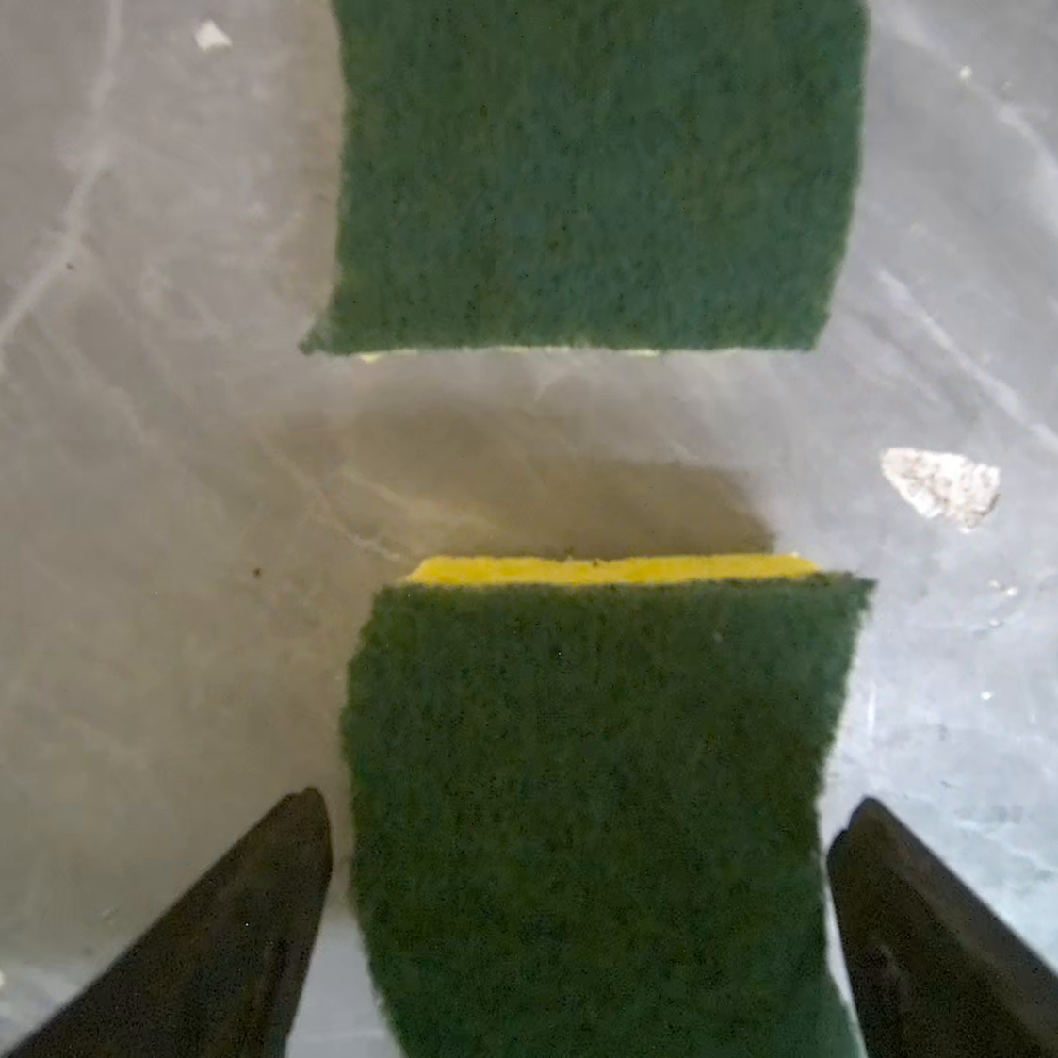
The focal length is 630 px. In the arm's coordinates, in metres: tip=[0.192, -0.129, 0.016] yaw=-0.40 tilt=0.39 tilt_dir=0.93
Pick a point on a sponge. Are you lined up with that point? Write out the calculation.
Sponge: pixel (605, 89)
Going straight down, the gripper lands at: (563, 782)
Gap right in the image ≈ 0.003 m
Gap up in the image ≈ 0.097 m
Image right, in the arm's axes = (cos(yaw), sin(yaw)) = (cos(-0.40), sin(-0.40)) = (0.921, -0.389)
Image up, in the arm's axes = (-sin(yaw), cos(yaw)) = (0.389, 0.921)
Move = gap right × image right + gap up × image up = 0.003 × (0.921, -0.389) + 0.097 × (0.389, 0.921) = (0.040, 0.088) m
Target = tip + move = (0.192, -0.129) + (0.040, 0.088) = (0.232, -0.041) m
Length of the move = √(0.040² + 0.088²) = 0.097 m
Lined up (within 0.02 m)? 0.097 ≥ 0.02, so no
